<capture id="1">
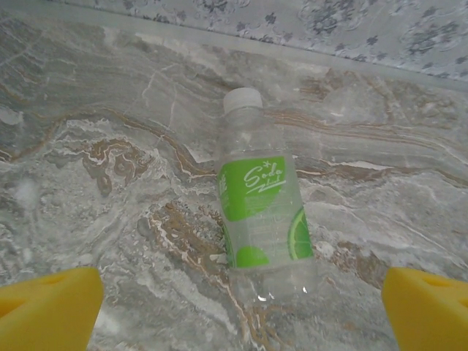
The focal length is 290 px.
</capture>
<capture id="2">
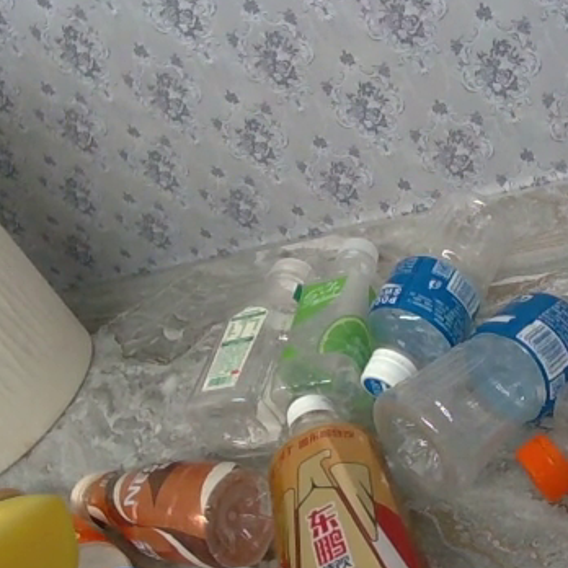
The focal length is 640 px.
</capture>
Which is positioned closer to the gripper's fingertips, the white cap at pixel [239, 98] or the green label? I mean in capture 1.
green label
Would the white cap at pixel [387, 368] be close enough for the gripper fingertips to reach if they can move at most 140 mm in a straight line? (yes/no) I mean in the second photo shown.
no
